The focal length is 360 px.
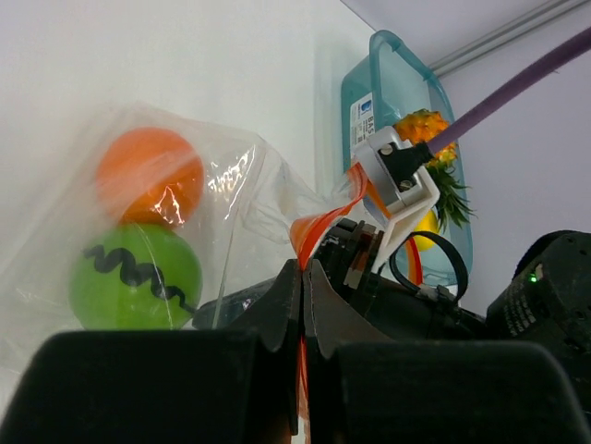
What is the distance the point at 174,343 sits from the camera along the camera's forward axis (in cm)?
3.4

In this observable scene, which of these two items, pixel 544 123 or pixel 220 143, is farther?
pixel 544 123

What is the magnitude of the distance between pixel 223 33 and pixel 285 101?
10.5 cm

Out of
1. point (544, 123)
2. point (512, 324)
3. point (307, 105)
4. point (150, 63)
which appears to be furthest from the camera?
point (544, 123)

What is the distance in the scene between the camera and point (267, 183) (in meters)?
0.405

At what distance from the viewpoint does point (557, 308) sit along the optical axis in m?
0.127

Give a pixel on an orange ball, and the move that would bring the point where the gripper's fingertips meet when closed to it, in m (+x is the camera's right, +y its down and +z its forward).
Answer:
(150,176), offset (-0.126, -0.058, 0.149)

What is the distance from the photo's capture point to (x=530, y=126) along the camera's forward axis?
0.688 m

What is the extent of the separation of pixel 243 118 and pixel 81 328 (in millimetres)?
261

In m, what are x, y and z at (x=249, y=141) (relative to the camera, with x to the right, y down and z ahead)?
(-0.057, -0.091, 0.404)

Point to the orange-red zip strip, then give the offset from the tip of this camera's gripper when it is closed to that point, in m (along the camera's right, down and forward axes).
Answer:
(319, 227), offset (0.006, -0.017, -0.010)

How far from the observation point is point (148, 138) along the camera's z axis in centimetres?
31.1

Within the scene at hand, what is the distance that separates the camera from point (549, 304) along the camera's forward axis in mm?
129

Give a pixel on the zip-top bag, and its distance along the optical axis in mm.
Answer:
(235, 176), 378 mm

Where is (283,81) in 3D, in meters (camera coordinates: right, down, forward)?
(-0.021, -0.183, 0.467)

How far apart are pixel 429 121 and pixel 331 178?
18.6 centimetres

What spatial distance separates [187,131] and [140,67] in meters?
0.069

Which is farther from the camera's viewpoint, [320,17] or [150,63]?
[320,17]

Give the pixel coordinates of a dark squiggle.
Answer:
(136, 276)

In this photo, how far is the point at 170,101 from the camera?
34.4 centimetres

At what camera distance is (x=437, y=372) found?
1.24 inches
